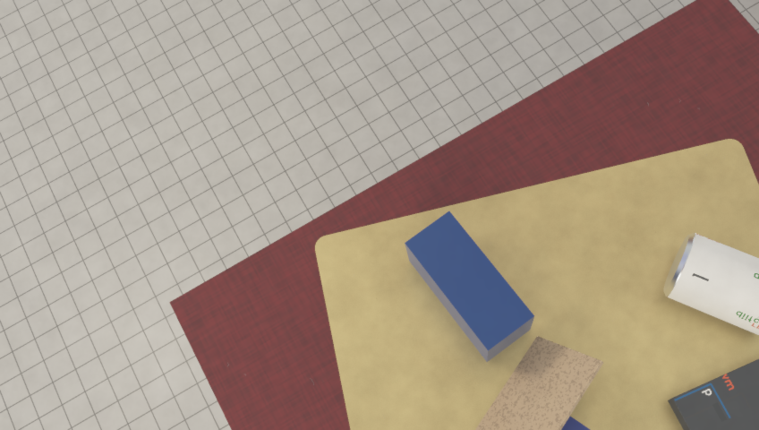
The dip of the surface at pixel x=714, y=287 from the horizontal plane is 32°.
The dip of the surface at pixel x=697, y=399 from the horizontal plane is 0°.
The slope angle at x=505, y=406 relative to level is 46°.
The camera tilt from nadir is 20°.
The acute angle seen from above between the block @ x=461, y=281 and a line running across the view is 55°.
